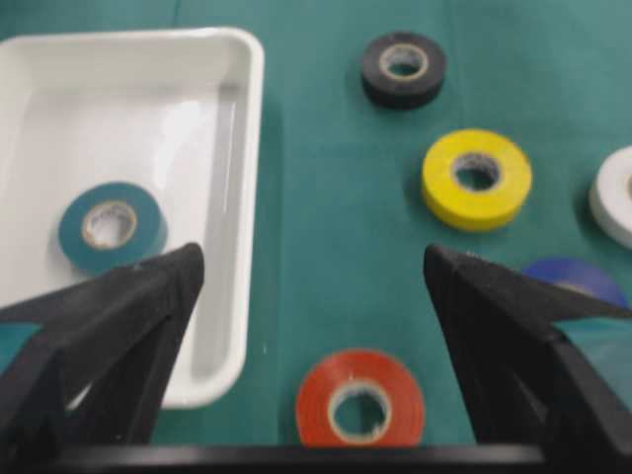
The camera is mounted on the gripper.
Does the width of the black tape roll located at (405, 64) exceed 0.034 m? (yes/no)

Yes

